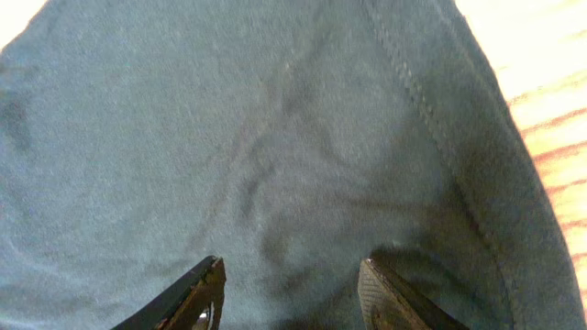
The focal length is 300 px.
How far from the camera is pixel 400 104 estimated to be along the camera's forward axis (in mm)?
103

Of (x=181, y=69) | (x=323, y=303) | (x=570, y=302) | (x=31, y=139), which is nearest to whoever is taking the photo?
(x=570, y=302)

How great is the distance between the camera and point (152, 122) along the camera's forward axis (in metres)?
0.15

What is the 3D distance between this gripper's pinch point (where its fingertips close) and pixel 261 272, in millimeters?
35

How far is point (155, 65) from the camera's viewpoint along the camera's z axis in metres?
0.14

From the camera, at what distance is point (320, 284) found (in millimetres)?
117

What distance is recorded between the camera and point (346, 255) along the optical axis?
0.11m

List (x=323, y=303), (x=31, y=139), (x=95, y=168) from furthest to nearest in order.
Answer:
1. (x=31, y=139)
2. (x=95, y=168)
3. (x=323, y=303)

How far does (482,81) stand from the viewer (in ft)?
0.31

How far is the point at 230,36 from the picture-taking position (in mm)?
128

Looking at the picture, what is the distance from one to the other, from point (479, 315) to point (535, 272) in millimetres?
22

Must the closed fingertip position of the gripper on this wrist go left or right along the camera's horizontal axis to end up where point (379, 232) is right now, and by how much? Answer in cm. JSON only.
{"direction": "right", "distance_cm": 3.2}

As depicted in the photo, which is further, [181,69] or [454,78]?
[181,69]

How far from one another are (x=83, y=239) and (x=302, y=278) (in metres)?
0.13

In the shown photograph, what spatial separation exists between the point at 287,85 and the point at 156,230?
0.10 meters

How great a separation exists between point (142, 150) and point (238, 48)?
71mm

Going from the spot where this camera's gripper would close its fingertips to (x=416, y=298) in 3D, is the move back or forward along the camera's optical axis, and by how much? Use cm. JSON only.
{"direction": "back", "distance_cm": 3.0}

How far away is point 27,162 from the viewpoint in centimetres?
18.5

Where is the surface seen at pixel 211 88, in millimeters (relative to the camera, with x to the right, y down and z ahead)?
(-35, -34, 132)

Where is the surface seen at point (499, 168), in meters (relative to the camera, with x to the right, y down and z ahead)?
(0.066, 0.001, 0.093)

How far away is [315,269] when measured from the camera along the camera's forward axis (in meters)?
0.12

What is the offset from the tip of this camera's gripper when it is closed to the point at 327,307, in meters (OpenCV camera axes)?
(0.015, 0.021, 0.021)

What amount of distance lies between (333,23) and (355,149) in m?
0.05

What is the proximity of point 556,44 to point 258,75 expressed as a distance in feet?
0.32

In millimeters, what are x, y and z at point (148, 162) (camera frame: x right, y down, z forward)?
(-71, -1, 148)

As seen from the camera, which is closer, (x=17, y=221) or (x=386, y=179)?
(x=386, y=179)

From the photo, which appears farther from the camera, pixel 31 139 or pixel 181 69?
pixel 31 139
